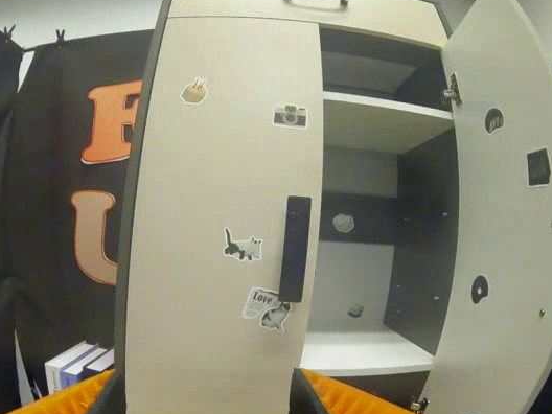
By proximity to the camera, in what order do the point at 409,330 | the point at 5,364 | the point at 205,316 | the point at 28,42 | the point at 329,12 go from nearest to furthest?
1. the point at 205,316
2. the point at 329,12
3. the point at 409,330
4. the point at 5,364
5. the point at 28,42

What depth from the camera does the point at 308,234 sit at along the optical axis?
0.42 metres

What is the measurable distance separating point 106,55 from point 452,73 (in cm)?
109.3

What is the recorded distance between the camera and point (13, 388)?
76.0 centimetres

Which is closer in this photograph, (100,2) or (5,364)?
(5,364)

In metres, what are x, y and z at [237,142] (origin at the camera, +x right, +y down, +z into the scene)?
(-0.051, -0.102, 0.455)

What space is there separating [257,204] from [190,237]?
0.340ft

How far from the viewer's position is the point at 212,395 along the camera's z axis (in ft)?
1.39

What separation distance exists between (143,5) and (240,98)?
108.9cm

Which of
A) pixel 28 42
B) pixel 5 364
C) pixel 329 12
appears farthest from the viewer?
pixel 28 42

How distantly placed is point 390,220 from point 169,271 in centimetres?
53.8

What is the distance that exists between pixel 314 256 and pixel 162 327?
241 millimetres

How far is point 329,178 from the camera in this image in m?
0.76

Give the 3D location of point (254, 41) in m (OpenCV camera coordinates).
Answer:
(-0.022, -0.303, 0.480)

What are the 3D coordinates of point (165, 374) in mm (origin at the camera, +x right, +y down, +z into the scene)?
(-152, 286, 420)

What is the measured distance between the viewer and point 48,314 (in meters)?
0.89

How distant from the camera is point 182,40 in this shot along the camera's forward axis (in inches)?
18.57

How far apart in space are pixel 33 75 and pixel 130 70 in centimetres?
41.6

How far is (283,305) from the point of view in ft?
1.44

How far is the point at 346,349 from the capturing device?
0.55 metres

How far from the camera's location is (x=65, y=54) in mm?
960

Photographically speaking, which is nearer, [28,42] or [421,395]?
[421,395]
